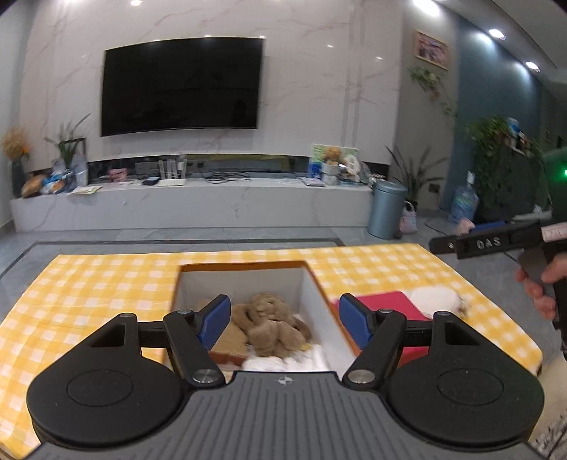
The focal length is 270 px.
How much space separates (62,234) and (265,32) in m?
2.154

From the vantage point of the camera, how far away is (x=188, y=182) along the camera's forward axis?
1.732m

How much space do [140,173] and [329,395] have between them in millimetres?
2100

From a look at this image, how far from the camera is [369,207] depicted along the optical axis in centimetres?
196.7

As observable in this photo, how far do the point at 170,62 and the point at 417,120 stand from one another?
2060 millimetres

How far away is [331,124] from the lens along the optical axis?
74.93 inches

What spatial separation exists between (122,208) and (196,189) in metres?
0.579

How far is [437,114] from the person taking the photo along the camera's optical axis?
6.574 feet

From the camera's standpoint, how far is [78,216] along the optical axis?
1.552 m

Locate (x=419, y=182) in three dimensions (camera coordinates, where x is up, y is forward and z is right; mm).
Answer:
(473, 2037, 1157)

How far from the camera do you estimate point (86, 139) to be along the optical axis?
1552mm

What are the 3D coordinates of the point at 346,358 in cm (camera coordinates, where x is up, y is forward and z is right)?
(-14.6, 28.9, 7.4)

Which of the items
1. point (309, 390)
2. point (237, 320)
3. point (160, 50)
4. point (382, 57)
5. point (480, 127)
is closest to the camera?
point (309, 390)

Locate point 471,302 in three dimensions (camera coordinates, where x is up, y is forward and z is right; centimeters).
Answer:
(-16.1, 52.1, 46.0)

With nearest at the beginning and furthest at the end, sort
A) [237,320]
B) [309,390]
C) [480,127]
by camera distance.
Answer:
1. [309,390]
2. [237,320]
3. [480,127]

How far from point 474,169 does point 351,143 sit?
156.4cm

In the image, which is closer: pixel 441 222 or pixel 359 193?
pixel 359 193

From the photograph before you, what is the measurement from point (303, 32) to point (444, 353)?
7.121 ft

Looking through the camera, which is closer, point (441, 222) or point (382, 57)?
point (382, 57)

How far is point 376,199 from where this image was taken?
181.8cm

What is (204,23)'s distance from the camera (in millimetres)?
1394

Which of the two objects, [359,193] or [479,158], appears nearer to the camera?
[359,193]

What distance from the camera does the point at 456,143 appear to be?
2155 millimetres
